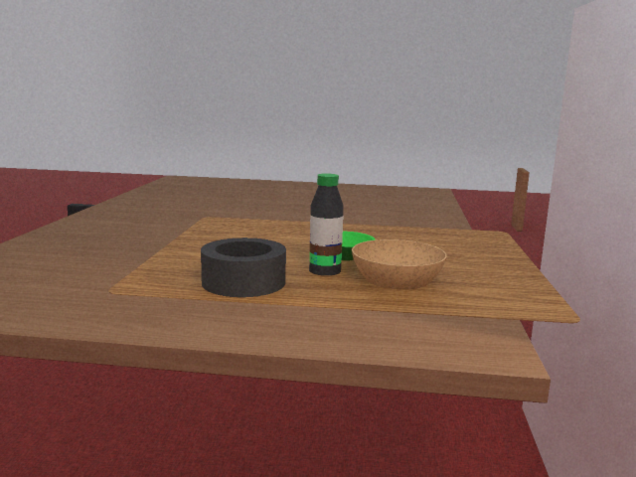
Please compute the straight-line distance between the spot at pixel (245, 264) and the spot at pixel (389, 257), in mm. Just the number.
245
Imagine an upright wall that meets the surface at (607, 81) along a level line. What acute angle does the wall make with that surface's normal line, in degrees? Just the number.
90
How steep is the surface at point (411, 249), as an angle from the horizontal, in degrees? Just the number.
69
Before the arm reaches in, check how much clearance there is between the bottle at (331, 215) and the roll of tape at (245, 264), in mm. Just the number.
46
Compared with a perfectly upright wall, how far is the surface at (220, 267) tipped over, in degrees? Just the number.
0
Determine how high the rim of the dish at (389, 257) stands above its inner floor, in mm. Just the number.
31
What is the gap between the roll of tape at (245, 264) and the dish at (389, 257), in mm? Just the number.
93
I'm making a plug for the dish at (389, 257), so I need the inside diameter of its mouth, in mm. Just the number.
128
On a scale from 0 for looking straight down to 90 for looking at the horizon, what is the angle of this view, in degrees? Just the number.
75
